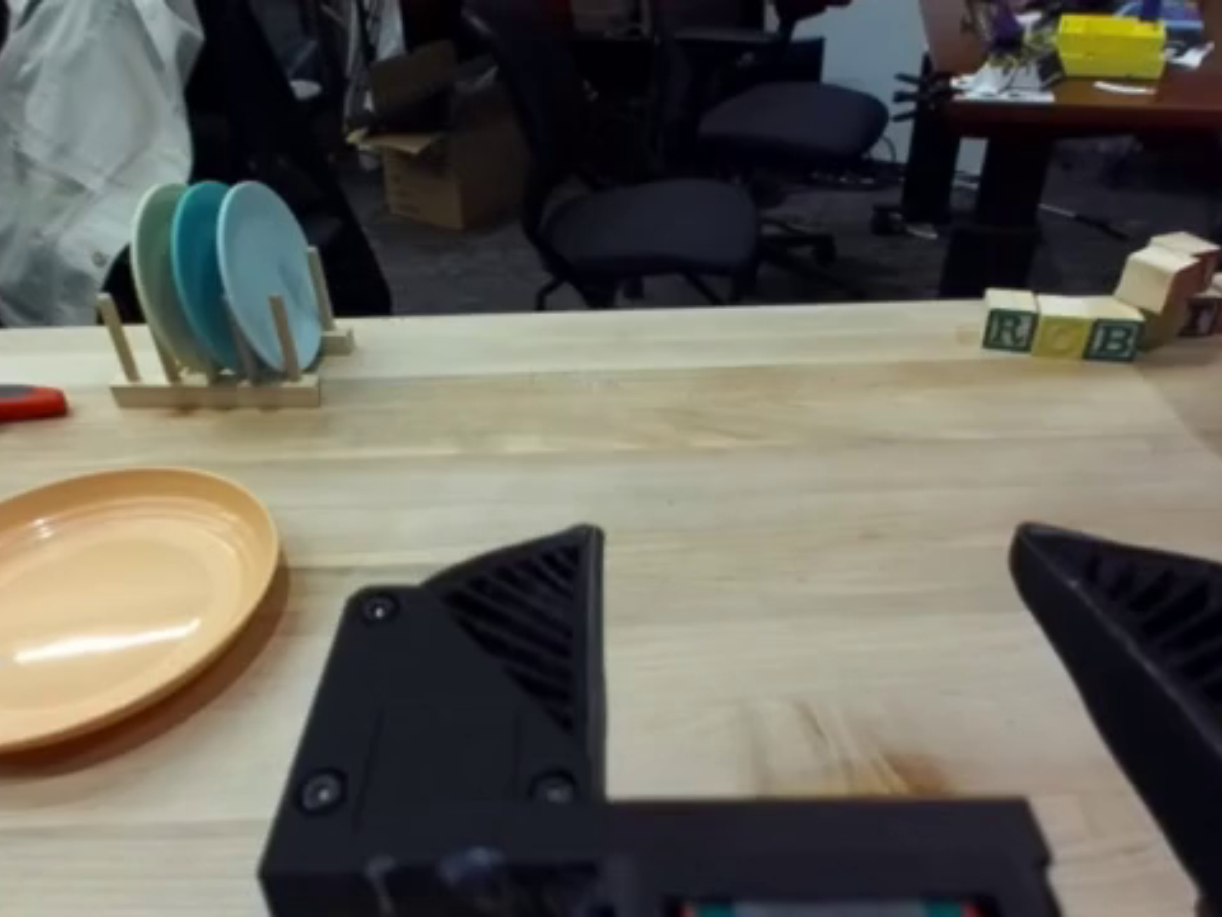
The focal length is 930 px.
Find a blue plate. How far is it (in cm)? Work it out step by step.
Position in the image: (197, 276)
Edge pixels: (196, 185), (210, 352)
Span in pixels = √((210 − 196)² + (352 − 185)²) = 168 px
Real span ≈ 10.2 cm
Depth = focal length × real span ÷ span in pixels = 930 × 10.2 ÷ 168 = 56.5 cm
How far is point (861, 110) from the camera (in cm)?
216.3
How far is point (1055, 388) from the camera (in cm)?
54.0
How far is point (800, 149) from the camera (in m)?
2.041
